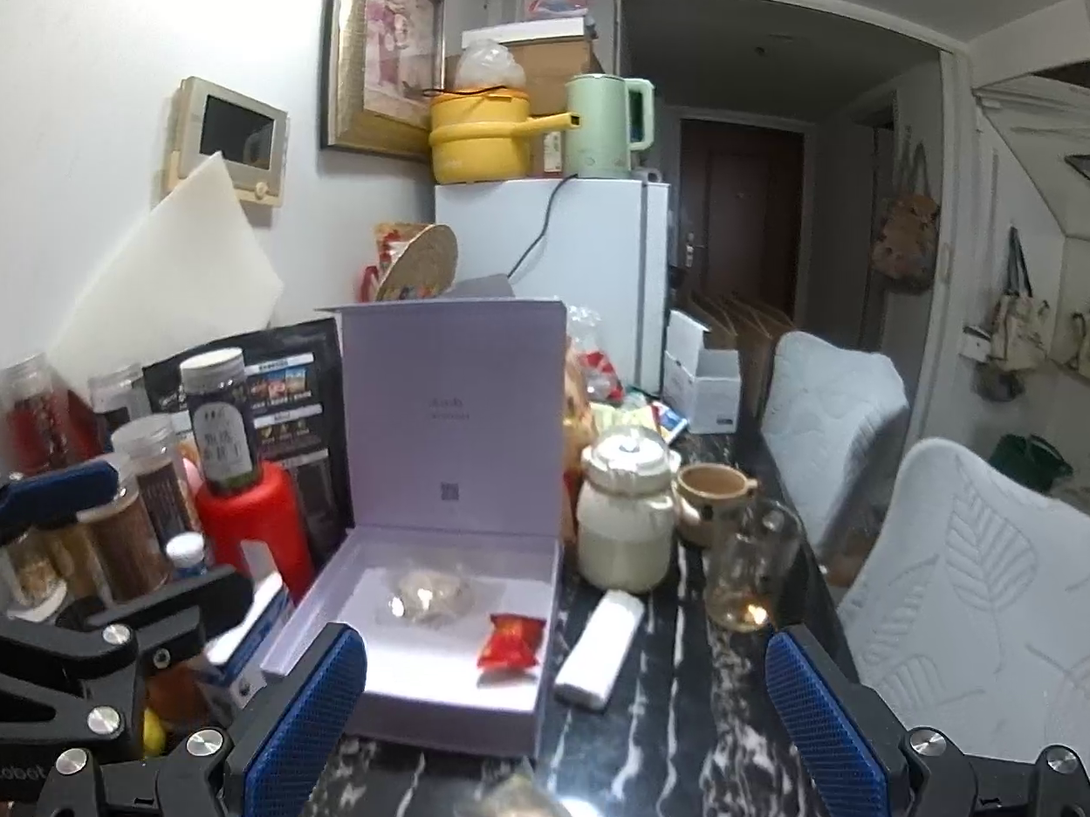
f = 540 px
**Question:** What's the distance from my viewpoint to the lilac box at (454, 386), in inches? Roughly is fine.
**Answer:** The camera is 19 inches from the lilac box at (454, 386).

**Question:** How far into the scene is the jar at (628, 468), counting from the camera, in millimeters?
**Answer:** I'd estimate 474 millimeters.

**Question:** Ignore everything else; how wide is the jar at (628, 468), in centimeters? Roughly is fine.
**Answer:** Around 9 centimeters across.

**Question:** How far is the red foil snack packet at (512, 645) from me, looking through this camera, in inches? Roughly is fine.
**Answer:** The depth is 17 inches.

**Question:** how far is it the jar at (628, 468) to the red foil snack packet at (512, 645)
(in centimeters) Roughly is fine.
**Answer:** It's about 18 centimeters.

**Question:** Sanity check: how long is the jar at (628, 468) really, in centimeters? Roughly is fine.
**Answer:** I'd put the jar at (628, 468) at 16 centimeters.

